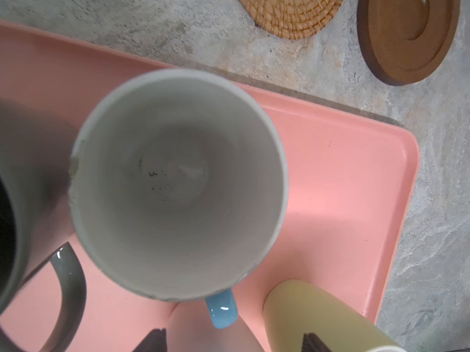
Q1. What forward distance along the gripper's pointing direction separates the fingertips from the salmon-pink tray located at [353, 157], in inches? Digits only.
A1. 6.5

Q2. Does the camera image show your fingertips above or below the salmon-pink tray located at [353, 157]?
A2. below

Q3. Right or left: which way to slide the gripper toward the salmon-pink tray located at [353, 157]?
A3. right

